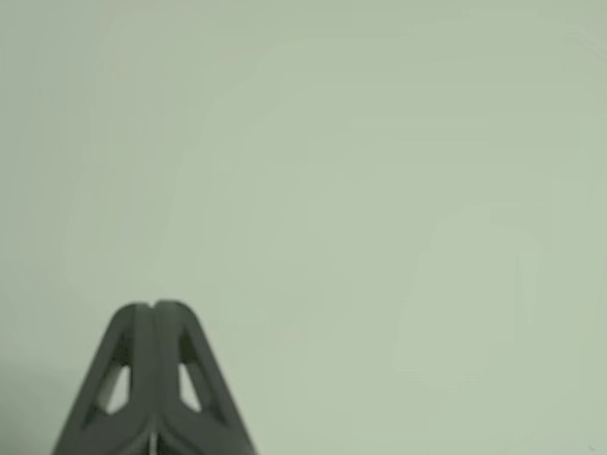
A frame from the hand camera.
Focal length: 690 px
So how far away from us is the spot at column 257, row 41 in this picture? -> 41 centimetres
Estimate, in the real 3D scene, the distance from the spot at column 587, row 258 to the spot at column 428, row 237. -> 10 centimetres
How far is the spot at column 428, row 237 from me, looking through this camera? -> 46 centimetres
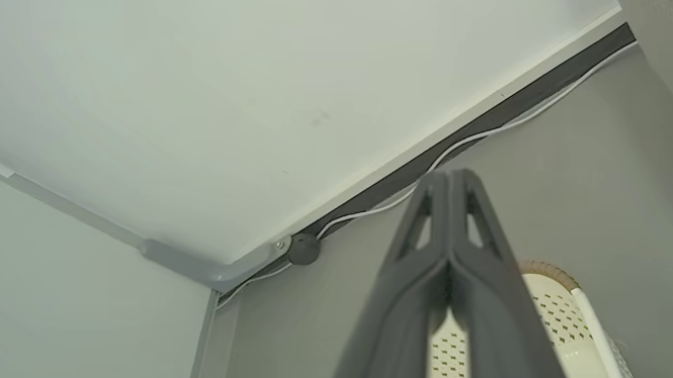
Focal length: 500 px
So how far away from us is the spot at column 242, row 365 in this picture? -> 88 centimetres
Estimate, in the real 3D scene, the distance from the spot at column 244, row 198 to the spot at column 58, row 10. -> 36 centimetres
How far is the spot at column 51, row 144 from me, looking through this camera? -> 79 centimetres
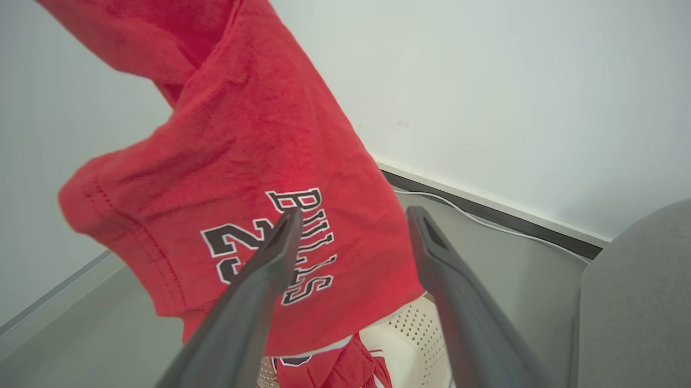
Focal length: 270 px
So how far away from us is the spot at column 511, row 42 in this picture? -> 42 centimetres
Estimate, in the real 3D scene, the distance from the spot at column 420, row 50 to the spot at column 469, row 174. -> 27 centimetres
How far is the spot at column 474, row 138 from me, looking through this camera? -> 53 centimetres
